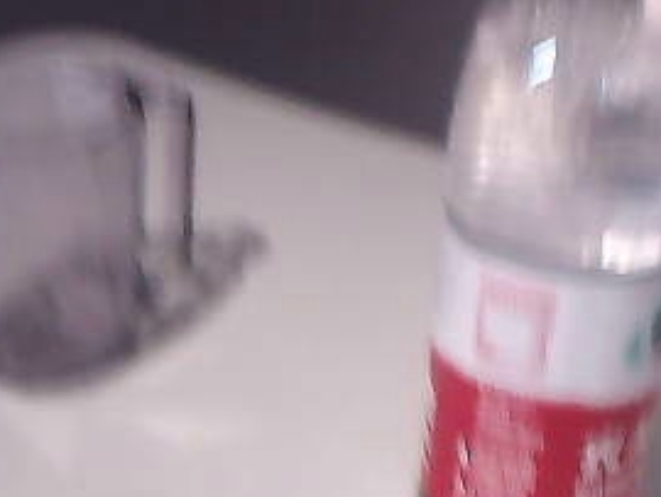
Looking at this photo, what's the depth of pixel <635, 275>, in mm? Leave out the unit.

252

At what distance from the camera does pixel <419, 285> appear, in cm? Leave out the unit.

51.0

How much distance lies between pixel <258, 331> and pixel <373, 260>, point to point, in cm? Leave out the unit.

8.3

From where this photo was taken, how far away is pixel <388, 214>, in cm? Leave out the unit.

57.6

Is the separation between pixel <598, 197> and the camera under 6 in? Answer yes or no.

No

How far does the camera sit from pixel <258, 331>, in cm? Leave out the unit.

47.2

